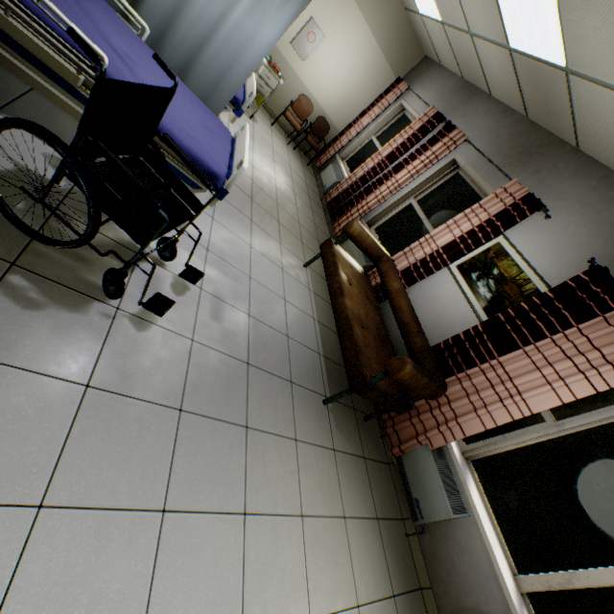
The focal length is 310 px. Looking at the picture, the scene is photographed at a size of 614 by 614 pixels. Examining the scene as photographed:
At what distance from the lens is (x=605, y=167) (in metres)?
3.23

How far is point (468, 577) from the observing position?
99.2 inches

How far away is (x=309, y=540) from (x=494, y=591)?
162 cm

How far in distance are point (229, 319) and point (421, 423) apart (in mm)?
2224

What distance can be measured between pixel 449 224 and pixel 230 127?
11.8 feet

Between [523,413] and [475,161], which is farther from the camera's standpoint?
[475,161]

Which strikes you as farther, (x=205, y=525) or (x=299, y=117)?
(x=299, y=117)

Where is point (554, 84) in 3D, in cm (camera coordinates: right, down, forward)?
(257, -231, 319)

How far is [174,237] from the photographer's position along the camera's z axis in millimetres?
2133

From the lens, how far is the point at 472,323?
11.2 feet

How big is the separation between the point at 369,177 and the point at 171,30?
12.4 feet

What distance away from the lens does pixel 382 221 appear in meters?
5.37

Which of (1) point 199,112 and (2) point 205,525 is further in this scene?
(1) point 199,112

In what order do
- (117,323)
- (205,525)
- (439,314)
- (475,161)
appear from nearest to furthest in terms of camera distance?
(205,525)
(117,323)
(439,314)
(475,161)

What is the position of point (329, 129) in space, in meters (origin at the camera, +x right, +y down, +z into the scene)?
(0.55, -4.33, 7.50)

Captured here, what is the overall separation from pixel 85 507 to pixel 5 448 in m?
0.39

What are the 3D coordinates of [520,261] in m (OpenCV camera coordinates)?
(2.35, -0.50, 3.37)

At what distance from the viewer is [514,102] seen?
4.20 metres

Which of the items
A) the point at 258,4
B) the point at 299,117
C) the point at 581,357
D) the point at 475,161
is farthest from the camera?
the point at 299,117

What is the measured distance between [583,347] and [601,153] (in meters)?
2.12

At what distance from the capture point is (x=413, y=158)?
5.15m

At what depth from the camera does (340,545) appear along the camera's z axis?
222 centimetres

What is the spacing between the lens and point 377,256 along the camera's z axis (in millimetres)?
4191
